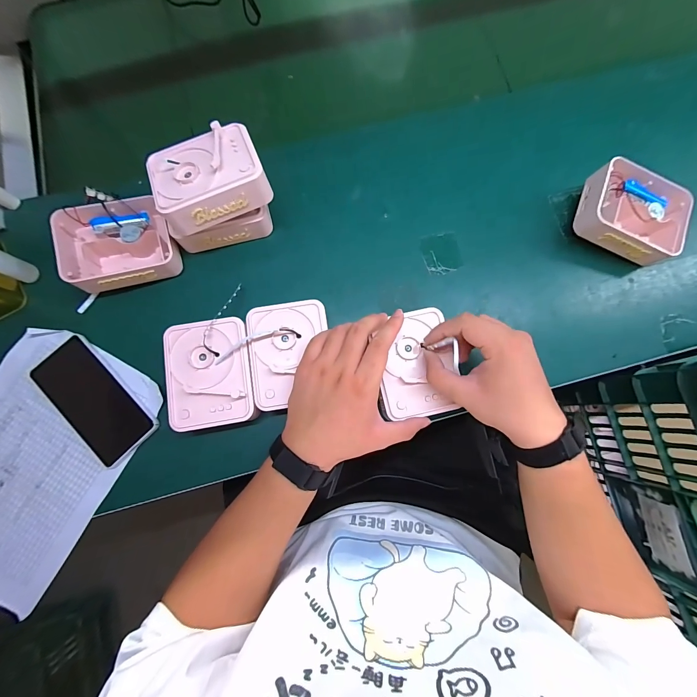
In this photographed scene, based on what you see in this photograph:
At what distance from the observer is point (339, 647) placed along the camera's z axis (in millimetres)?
278

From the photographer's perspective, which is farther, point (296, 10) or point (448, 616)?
point (296, 10)

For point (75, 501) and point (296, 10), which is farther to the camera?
point (296, 10)

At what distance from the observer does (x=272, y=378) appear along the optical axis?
14.52 inches

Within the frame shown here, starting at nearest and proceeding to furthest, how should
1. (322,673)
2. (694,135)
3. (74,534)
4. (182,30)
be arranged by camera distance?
(322,673)
(74,534)
(694,135)
(182,30)

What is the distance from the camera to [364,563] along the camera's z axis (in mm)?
359

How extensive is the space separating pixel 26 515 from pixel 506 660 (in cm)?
52.3

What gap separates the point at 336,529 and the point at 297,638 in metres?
0.12

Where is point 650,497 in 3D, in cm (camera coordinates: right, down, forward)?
(42.8, 21.1, 44.8)

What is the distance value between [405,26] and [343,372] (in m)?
0.80

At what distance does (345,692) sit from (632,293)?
0.56 meters

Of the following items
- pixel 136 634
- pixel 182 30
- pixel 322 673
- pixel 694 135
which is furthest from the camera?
pixel 182 30

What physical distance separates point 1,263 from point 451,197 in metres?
0.58

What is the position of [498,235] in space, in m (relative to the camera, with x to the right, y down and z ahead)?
(0.209, -0.157, 0.439)

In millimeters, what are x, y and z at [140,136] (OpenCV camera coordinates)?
(-449, -458, 683)

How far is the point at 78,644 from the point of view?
0.78 meters

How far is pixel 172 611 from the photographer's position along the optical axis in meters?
0.31

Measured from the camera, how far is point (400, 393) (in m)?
0.37

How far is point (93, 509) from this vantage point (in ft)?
1.22

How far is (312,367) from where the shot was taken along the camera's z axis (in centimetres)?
33.8

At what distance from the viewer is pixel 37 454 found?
378mm

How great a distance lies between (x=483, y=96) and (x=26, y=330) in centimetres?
73.4
